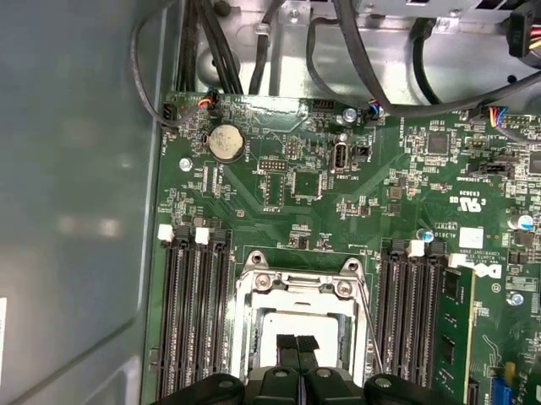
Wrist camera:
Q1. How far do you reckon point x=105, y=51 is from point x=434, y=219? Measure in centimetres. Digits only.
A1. 18.8

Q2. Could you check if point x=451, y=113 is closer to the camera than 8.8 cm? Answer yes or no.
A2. no

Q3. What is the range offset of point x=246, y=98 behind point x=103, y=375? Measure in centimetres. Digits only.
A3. 4.1

